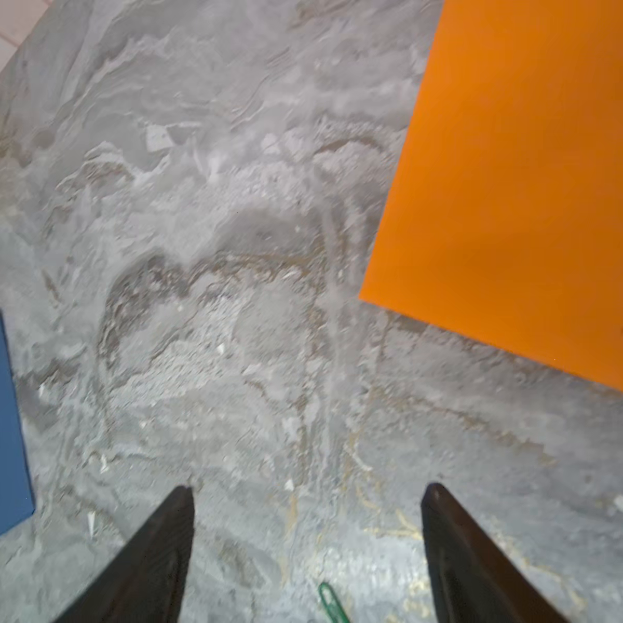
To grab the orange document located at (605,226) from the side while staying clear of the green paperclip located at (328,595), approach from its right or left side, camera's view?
Right.
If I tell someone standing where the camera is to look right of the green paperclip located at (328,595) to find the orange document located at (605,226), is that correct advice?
Yes.
